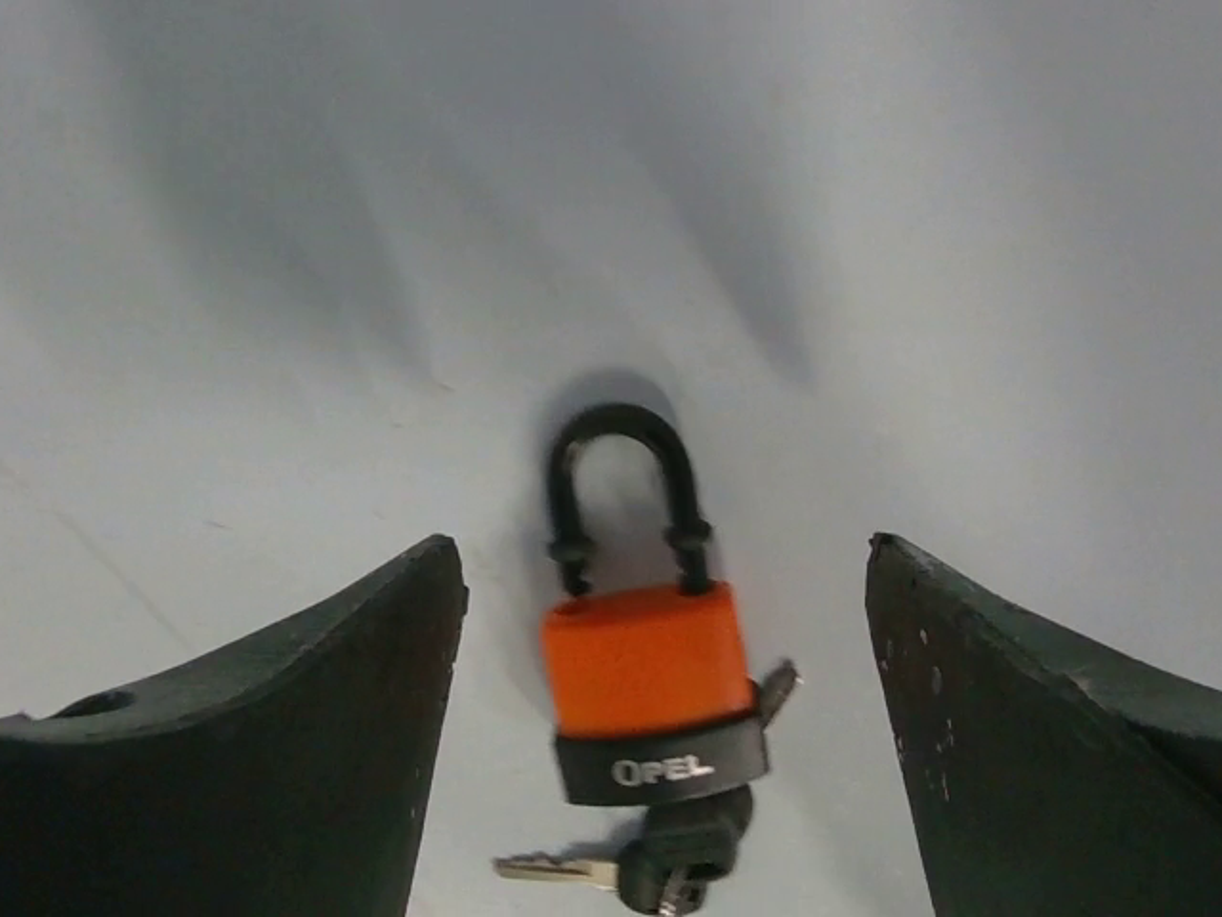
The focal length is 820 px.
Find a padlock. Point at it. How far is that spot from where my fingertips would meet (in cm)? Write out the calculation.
Where the fingertips would meet: at (664, 556), depth ≈ 14.9 cm
Padlock: at (657, 740), depth ≈ 17.1 cm
Ahead = object depth - fingertip depth = 17.1 - 14.9 = 2.2 cm
Right of the fingertips ≈ -0.2 cm
Down from the fingertips ≈ 4.1 cm
Distance = √(ahead² + right² + down²) = √(2.2² + (-0.2)² + 4.1²) = 4.7 cm
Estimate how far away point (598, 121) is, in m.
0.158
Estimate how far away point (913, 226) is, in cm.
16.4
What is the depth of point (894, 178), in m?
0.161
